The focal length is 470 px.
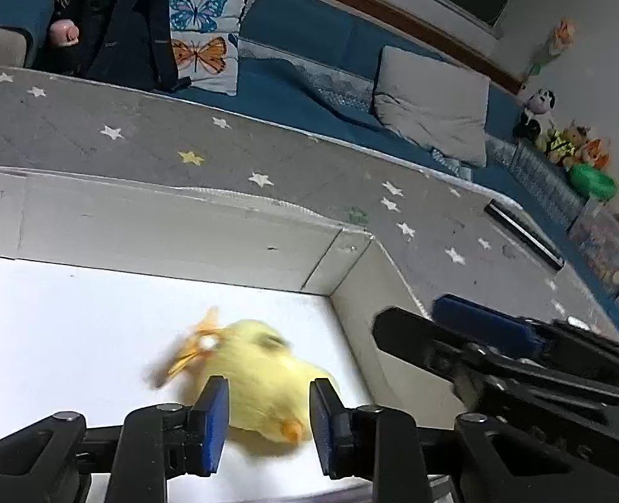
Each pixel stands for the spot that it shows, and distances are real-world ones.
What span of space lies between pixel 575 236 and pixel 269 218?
203.7 cm

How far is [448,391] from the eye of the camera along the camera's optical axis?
0.872 feet

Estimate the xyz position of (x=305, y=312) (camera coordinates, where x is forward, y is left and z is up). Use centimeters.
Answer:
(35.5, 0.3, -4.6)

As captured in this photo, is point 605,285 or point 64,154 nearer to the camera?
point 64,154

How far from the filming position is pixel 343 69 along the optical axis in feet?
6.339

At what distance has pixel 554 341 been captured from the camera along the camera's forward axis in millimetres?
209

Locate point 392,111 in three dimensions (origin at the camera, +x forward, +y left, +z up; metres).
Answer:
(1.974, -0.366, 0.610)

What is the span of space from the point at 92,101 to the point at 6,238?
0.894 ft

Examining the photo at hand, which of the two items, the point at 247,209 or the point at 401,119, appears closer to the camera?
the point at 247,209

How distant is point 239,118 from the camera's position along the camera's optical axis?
1.883 ft

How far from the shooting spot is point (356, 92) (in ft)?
6.497

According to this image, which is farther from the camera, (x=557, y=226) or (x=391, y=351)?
(x=557, y=226)

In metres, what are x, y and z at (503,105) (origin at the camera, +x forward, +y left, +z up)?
(2.303, -1.049, 0.786)

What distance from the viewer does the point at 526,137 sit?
7.676 ft

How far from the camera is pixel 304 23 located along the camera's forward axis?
177.0cm

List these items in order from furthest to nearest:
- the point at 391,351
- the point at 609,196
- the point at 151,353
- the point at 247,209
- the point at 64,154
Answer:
the point at 609,196, the point at 64,154, the point at 247,209, the point at 151,353, the point at 391,351

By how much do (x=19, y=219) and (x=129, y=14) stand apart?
3.465ft

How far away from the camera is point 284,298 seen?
0.355m

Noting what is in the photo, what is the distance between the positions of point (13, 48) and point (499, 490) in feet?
4.063

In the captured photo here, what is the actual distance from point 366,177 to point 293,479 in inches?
17.16

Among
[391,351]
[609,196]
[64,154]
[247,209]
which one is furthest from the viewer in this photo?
[609,196]

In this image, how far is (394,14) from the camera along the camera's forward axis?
2.204 metres

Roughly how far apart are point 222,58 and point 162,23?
31.0 centimetres
